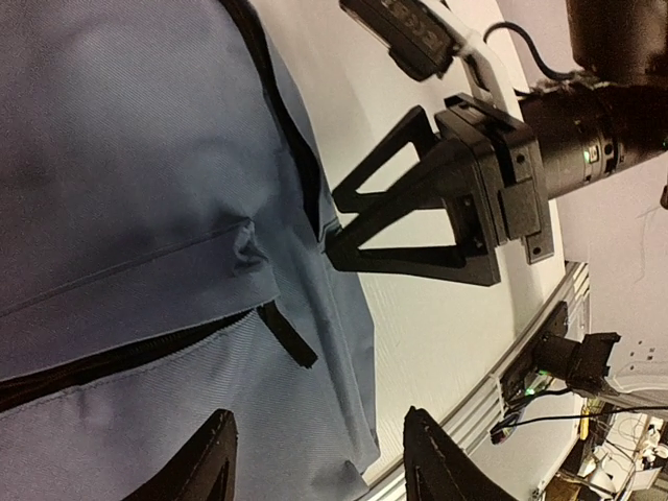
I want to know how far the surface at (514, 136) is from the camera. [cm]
~11.7 centimeters
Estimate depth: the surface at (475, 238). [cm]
~14.4 centimeters
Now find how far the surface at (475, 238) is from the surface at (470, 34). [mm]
~86 millimeters
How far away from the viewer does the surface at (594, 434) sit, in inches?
~78.0 inches
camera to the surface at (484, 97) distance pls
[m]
~0.152 meters
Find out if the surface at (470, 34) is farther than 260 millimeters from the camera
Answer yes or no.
No
